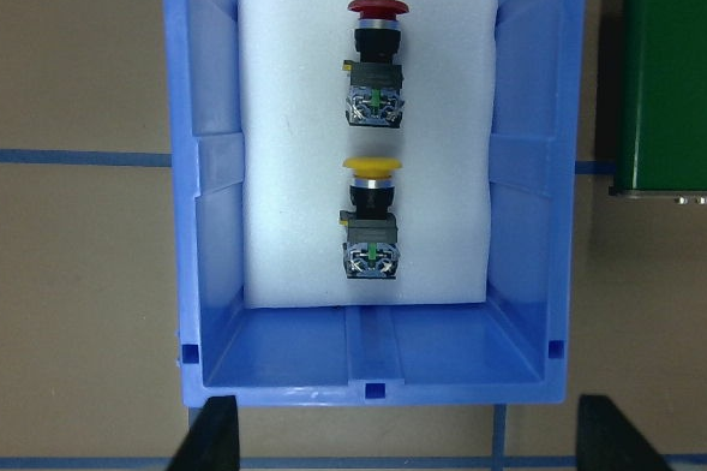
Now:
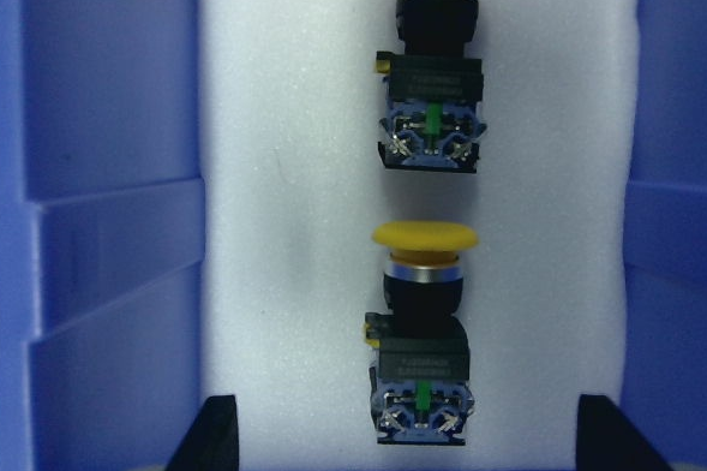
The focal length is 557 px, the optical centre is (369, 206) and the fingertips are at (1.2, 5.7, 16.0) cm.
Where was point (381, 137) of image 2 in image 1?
[347, 108]
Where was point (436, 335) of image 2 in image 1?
[379, 218]
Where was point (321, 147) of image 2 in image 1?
[312, 113]
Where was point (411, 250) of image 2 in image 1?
[364, 171]
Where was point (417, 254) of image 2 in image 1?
[368, 173]
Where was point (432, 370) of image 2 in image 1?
[376, 237]
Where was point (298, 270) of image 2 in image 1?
[300, 187]
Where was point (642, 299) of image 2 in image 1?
[498, 201]
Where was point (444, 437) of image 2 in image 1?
[384, 275]
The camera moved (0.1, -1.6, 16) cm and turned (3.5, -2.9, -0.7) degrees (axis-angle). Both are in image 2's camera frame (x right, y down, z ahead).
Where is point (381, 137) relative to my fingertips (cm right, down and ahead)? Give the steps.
Same point in image 1: (347, 108)
Lens distortion: small
Without the rotation = (347, 108) rotated by (-3.5, 2.9, 0.7) degrees = (376, 143)
Shift in y = 143 - 137 = 6 px, too small to triangulate
Depth ≈ 20.0 cm
Right of the camera = (x - centre x) × depth / focal length = (381 - 369) × 20.0 / 557 = 0.4 cm
Down from the camera = (y - centre y) × depth / focal length = (137 - 206) × 20.0 / 557 = -2.5 cm
Offset = (right, down, depth) - fingertips = (0.4, -2.5, 20.0) - (1.2, 5.7, 16.0) = (-0.8, -8.2, 4.0) cm
Is that point where the fingertips would close? no
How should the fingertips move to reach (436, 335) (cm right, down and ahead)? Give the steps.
Same point in image 1: (379, 218)
Lens distortion: small
Without the rotation = (379, 218) rotated by (-3.5, 2.9, 0.7) degrees = (407, 252)
Shift in y = 252 - 335 = -83 px
Pixels from centre = 252 - 206 = 46 px
Depth = (focal length × move down - pixels from centre × move ahead) / shift = (557 × (-1.6) - 46 × 16) / (-83) = (-891.2 - 736) / (-83) = -1627.2 / (-83) = 19.6 cm
Right of the camera = (x - centre x) × depth / focal length = (436 - 369) × 19.6 / 557 = 2.4 cm
Down from the camera = (y - centre y) × depth / focal length = (335 - 206) × 19.6 / 557 = 4.5 cm
Offset = (right, down, depth) - fingertips = (2.4, 4.5, 19.6) - (1.2, 5.7, 16.0) = (1.2, -1.2, 3.6) cm
Is that point where the fingertips would close? no
